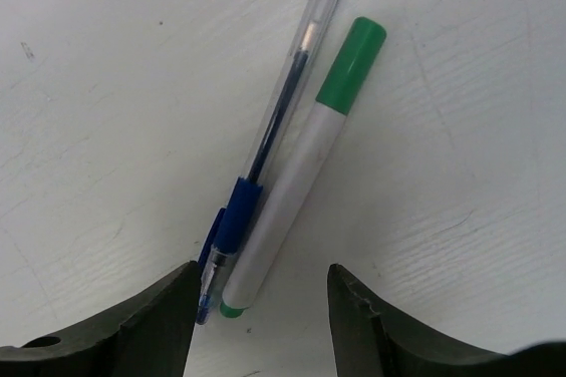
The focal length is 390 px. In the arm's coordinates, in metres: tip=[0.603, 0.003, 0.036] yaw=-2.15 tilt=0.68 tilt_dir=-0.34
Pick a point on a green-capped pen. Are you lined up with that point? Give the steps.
Green-capped pen: at (298, 174)
Spot straight below the gripper: (268, 266)
Offset right in the image ≈ 0.011 m
Offset up in the image ≈ 0.037 m
Image right, in the arm's axes = (cos(yaw), sin(yaw)) = (cos(-2.15), sin(-2.15)) = (-0.547, -0.837)
Image up, in the arm's axes = (-sin(yaw), cos(yaw)) = (0.837, -0.547)
Move = offset right * image right + offset up * image up = 0.011 * (-0.547, -0.837) + 0.037 * (0.837, -0.547) = (0.025, -0.029) m
New position = tip + move = (0.603, 0.003) + (0.025, -0.029) = (0.628, -0.026) m
Length of the move = sqrt(0.025^2 + (-0.029)^2) = 0.038 m
Lined up (within 0.02 m)? 0.038 >= 0.02, so no
